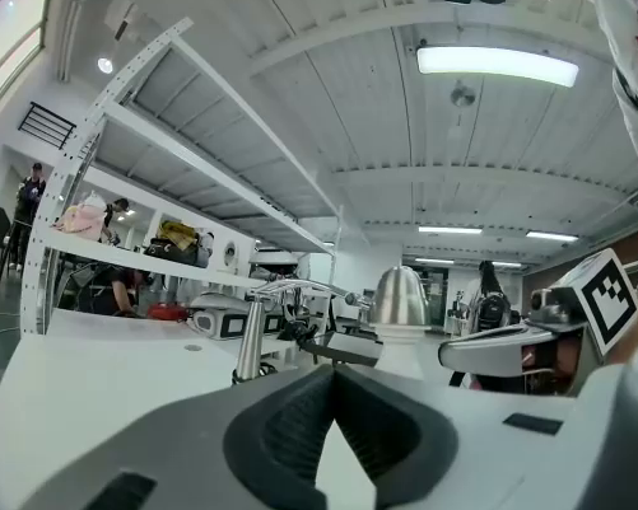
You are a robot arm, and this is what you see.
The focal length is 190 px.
Of the two, the spot at (x=325, y=276) and the spot at (x=278, y=155), which one is farther back? -> That would be the spot at (x=325, y=276).
For the log: distance between the spot at (x=325, y=276) and the spot at (x=507, y=281)? -> They're about 5.51 m apart.
Estimate how far from the lens the spot at (x=507, y=281) is. -> Depth: 4.22 m.
Please tell me the depth of the spot at (x=422, y=153) as seen from the camera. -> I'd estimate 2.06 m.
checking depth order, the spot at (x=319, y=134) or the spot at (x=413, y=211) nearer the camera? -> Closer: the spot at (x=319, y=134)
In three-dimensional space, how far apart are the spot at (x=439, y=308) and the spot at (x=278, y=155)? -> Straight line: 6.00 m.
distance camera the spot at (x=439, y=308) -> 5.07 m or so.
